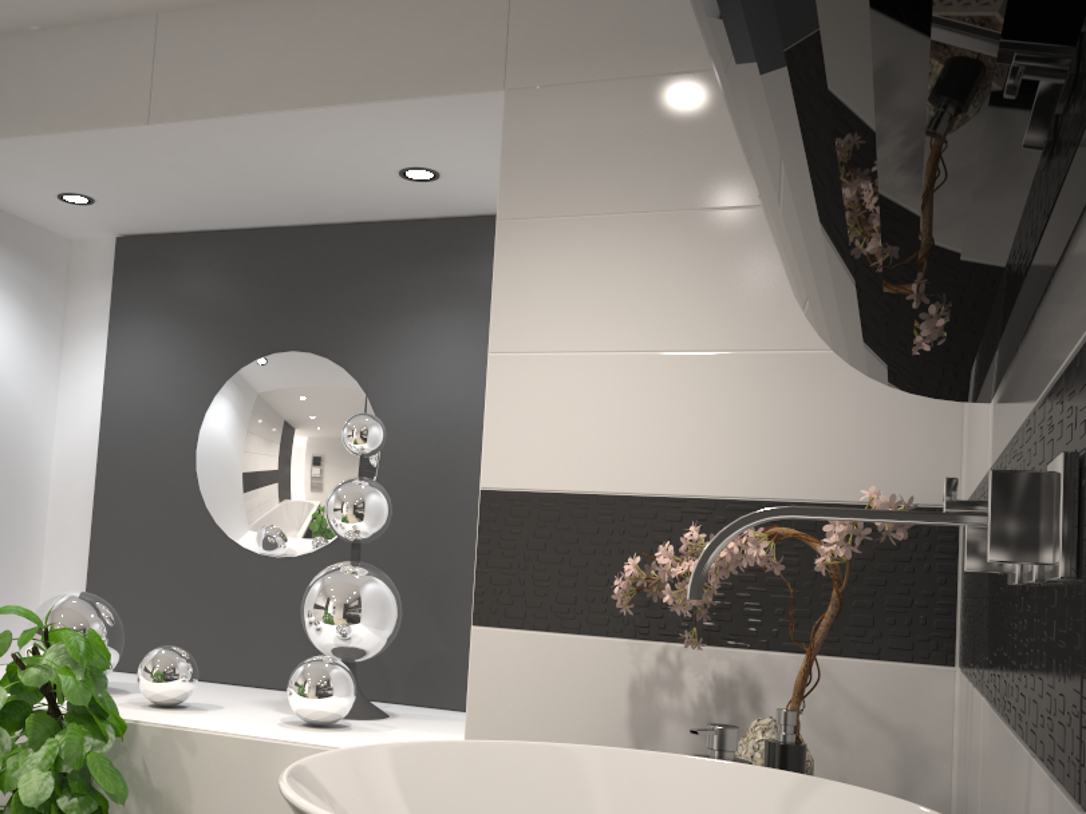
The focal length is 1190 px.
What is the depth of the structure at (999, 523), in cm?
93.4
